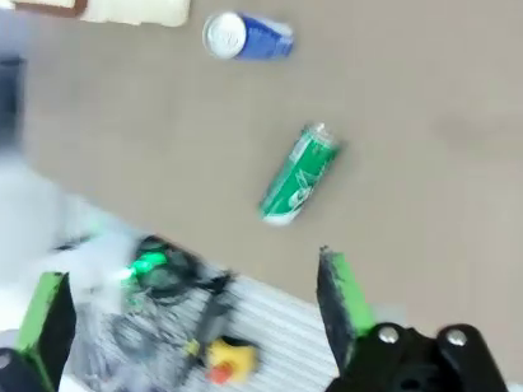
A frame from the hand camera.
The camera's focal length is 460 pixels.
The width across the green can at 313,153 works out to 1.8 in.
